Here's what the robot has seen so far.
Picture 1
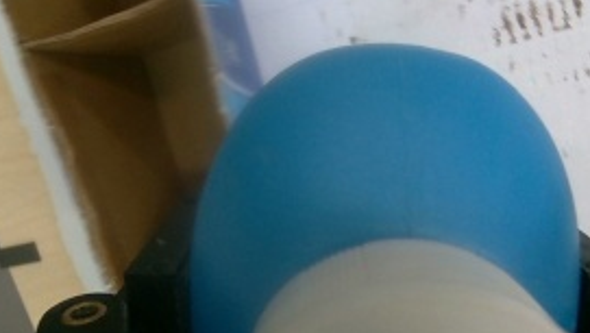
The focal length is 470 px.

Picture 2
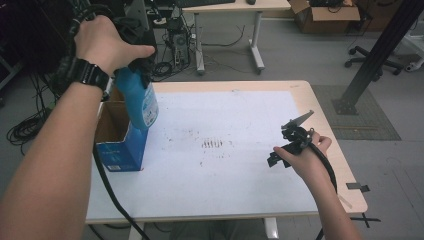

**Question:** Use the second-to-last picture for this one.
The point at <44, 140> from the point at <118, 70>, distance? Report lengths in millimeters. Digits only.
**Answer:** 145

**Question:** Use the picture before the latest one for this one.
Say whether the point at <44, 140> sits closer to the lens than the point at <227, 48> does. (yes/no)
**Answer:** no

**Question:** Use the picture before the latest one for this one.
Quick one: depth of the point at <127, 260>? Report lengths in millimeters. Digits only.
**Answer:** 298

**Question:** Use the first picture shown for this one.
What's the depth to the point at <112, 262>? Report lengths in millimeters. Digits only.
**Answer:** 280

